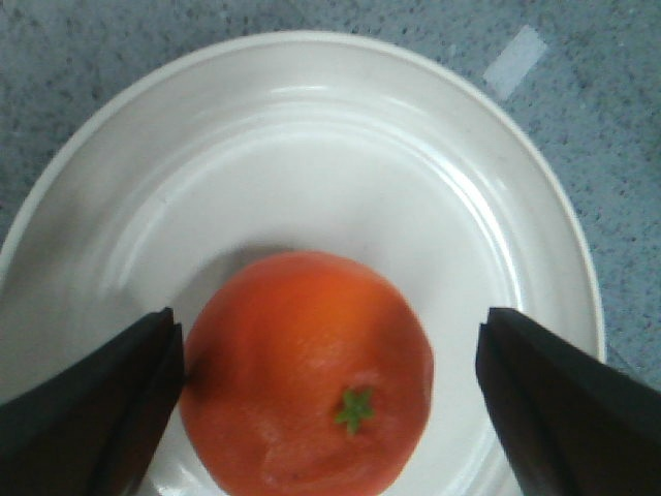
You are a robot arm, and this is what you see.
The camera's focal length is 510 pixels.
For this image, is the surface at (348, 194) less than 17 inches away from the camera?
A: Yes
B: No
A
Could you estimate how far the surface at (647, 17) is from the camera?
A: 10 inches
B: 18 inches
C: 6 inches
A
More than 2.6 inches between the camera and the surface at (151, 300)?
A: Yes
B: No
A
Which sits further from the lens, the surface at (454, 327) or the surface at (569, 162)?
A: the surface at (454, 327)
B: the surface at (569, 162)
B
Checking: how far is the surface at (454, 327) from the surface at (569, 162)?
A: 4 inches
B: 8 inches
A
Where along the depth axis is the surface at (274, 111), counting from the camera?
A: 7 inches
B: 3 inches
A
